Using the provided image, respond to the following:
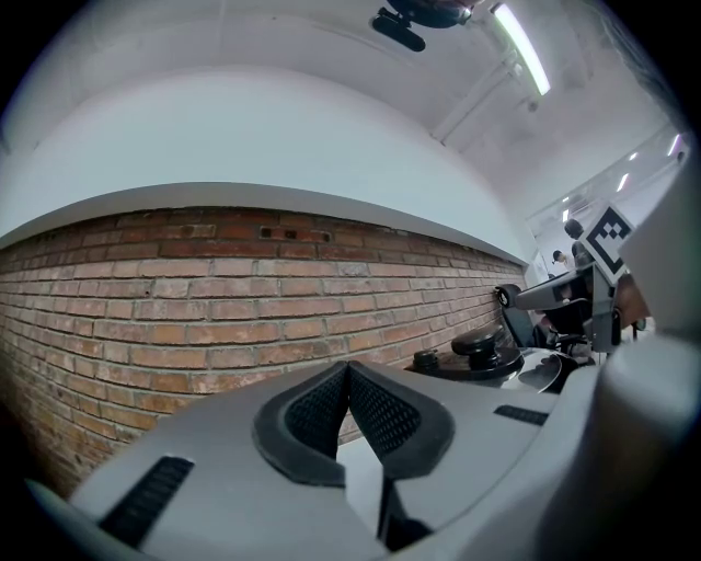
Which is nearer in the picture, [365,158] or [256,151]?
[256,151]

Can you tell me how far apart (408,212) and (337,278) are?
1.150ft

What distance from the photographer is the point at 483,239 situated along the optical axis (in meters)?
0.83

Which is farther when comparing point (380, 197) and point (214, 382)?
point (380, 197)

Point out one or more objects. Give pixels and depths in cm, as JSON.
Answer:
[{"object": "cooker lid", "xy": [482, 354], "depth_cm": 14.7}]

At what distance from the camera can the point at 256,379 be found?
1.104 ft

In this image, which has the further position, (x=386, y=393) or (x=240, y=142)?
(x=240, y=142)

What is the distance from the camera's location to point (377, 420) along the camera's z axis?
76 millimetres

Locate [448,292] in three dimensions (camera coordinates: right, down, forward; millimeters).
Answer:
(494, 59, 727)

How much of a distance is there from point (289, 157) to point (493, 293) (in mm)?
1439

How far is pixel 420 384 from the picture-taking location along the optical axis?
7.5cm

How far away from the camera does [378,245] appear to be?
0.63m

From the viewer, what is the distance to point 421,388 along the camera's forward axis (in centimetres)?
7.1

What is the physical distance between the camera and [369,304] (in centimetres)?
53.0

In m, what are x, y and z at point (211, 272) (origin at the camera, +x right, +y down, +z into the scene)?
(-0.362, -0.020, 0.374)

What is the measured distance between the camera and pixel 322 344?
43.0 centimetres

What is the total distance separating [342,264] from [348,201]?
201mm

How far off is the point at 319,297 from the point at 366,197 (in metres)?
0.34
